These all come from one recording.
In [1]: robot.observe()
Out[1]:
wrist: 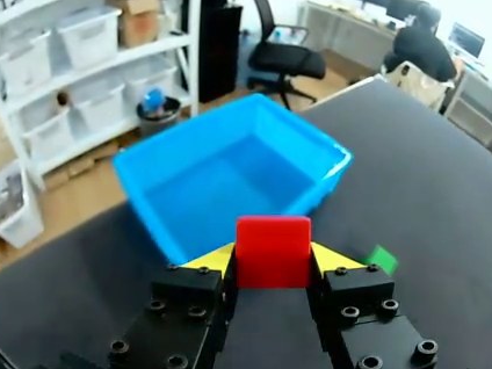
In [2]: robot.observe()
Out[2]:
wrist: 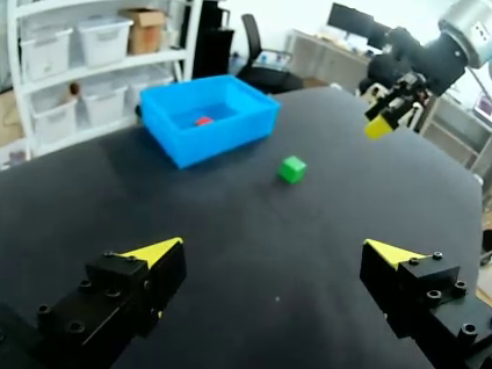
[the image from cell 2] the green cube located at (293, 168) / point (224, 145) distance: 0.128 m.
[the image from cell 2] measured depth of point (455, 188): 0.493 m.
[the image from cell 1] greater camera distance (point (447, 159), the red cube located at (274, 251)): Point (447, 159).
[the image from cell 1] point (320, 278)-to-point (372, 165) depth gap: 0.288 m.
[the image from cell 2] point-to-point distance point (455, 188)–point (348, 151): 0.352 m.
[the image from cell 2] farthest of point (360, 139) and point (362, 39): Point (362, 39).
